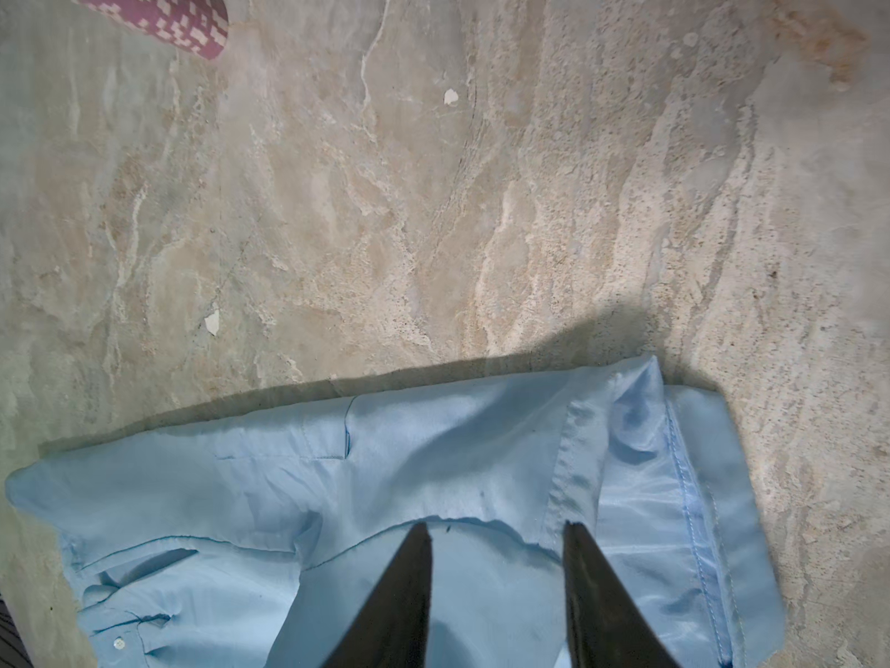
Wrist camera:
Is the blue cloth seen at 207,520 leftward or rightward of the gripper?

left

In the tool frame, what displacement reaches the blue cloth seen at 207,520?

23.8 cm to the left, then 18.8 cm down, then 15.3 cm forward

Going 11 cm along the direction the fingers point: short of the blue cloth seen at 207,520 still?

yes

